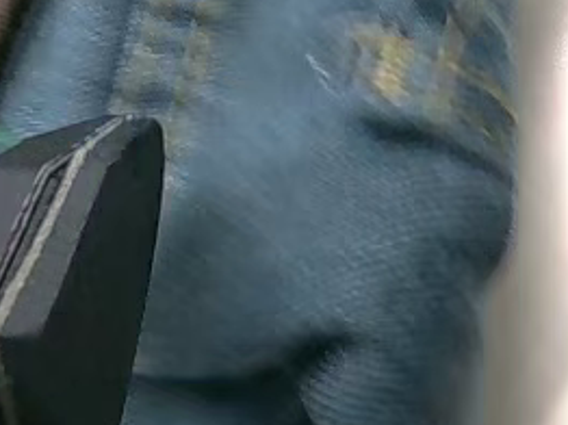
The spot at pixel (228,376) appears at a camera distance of 0.10 m.
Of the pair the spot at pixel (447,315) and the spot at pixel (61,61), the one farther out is the spot at pixel (61,61).
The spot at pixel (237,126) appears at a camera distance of 0.11 m.
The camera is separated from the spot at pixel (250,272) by 0.10 m.
